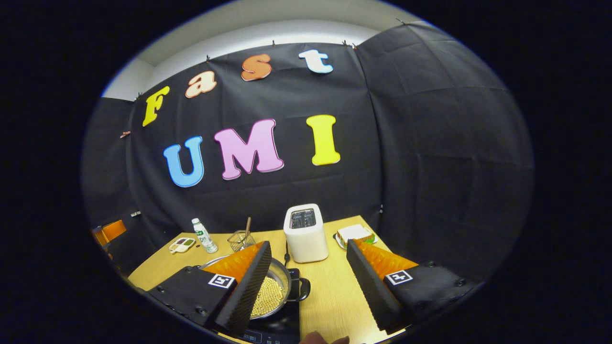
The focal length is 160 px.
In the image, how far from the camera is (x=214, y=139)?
30.17 inches

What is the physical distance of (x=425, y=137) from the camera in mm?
588

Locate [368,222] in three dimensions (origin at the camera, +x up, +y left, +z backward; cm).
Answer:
(-37.2, -43.3, -97.9)

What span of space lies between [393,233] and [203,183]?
51.27 inches

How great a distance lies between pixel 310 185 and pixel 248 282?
809 millimetres

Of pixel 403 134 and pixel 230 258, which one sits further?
pixel 403 134

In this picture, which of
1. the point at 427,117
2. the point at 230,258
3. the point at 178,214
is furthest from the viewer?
the point at 178,214

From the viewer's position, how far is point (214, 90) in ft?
2.30

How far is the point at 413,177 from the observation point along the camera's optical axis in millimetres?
712

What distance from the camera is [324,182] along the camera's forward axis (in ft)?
2.89

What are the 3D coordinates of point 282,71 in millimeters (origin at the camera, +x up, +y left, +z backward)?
(732, 150, -735)

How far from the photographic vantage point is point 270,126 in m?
0.79

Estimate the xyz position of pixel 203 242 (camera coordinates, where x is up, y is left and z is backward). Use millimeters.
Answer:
(-350, 481, -537)

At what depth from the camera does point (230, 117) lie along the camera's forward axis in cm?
75.4

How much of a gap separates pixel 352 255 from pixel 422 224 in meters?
0.87

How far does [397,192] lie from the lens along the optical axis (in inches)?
32.78

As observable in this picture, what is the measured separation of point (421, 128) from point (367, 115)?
35.6cm

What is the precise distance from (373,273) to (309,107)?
0.88m

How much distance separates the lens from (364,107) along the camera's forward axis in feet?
2.72

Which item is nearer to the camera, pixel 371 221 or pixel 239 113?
pixel 239 113

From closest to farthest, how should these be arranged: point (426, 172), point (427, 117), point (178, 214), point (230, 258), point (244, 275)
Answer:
1. point (244, 275)
2. point (230, 258)
3. point (427, 117)
4. point (426, 172)
5. point (178, 214)

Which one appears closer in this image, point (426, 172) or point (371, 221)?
point (426, 172)

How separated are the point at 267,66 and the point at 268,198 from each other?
3.111 ft
